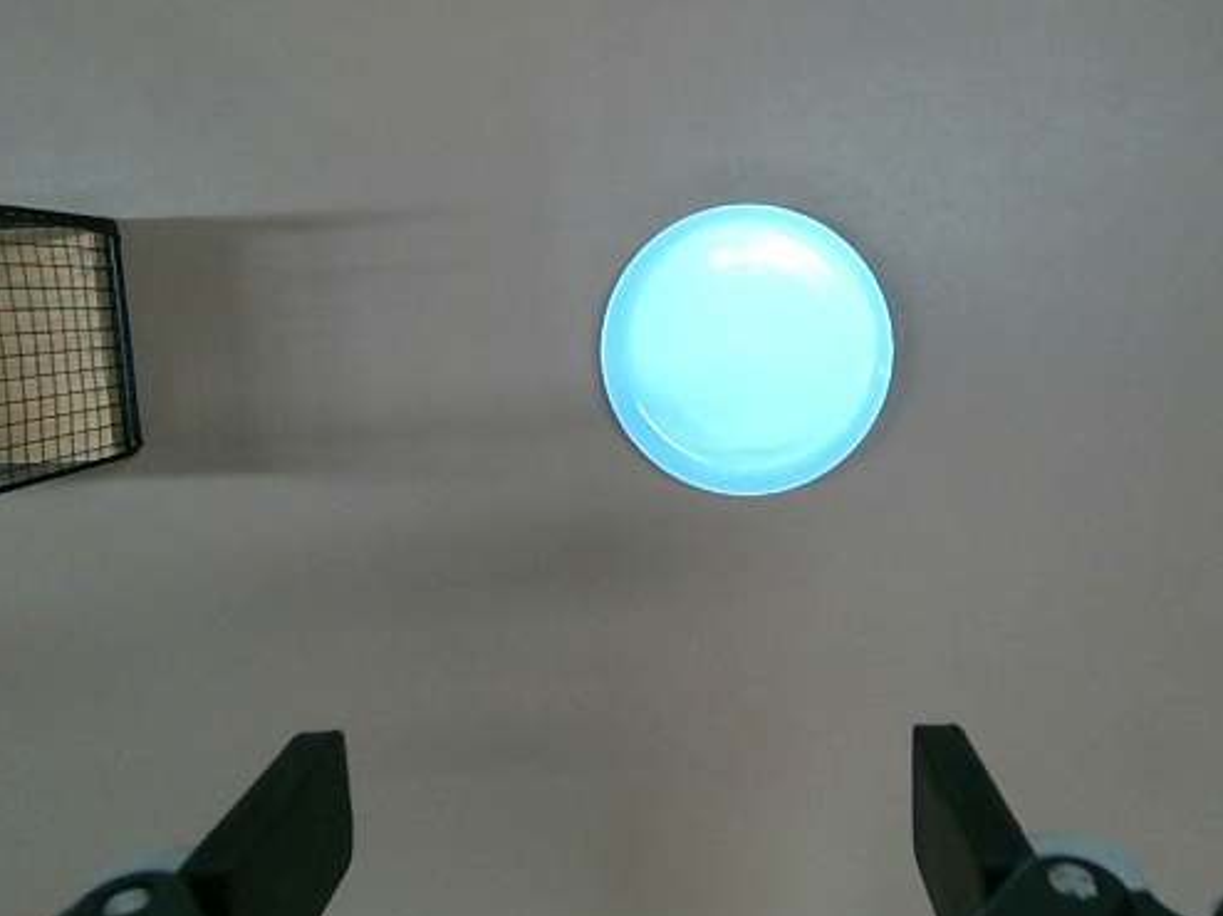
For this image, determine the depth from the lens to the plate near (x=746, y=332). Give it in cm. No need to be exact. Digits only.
62

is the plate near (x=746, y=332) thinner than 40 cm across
yes

